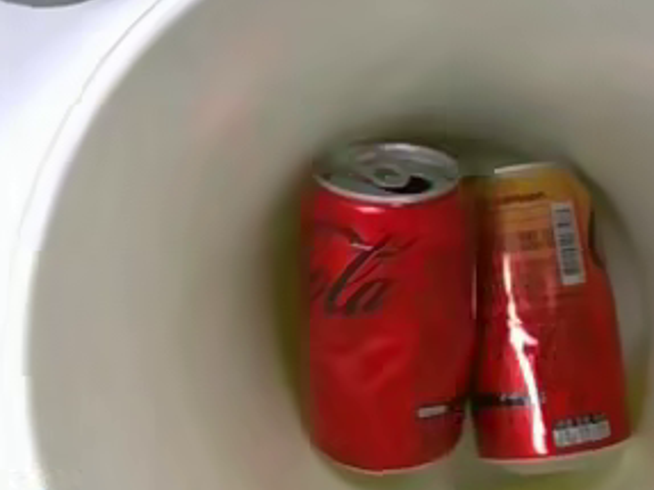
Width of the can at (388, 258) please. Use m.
0.063 m.
